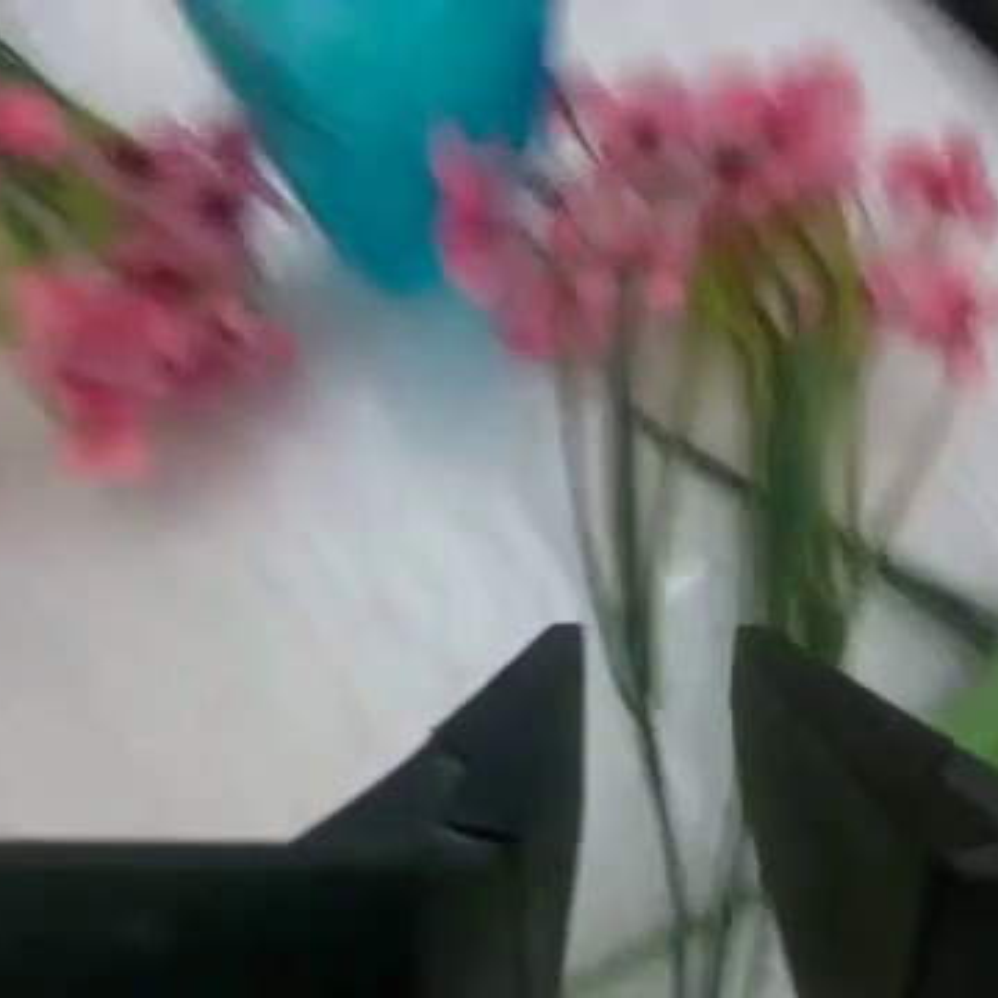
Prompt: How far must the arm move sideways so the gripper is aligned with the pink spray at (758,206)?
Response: 0.031 meters to the right.

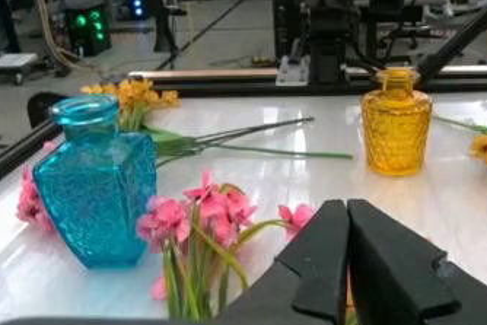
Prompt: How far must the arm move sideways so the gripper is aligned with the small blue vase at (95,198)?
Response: 0.156 meters to the left.

